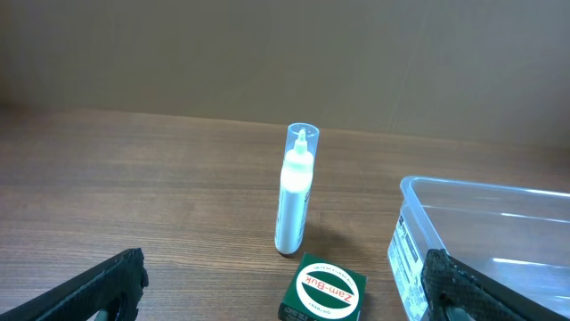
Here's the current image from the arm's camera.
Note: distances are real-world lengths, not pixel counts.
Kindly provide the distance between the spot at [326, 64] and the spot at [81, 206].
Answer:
Straight line: 468 mm.
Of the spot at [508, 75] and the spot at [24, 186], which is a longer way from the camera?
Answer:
Farther: the spot at [508, 75]
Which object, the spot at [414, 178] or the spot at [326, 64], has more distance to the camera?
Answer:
That's the spot at [326, 64].
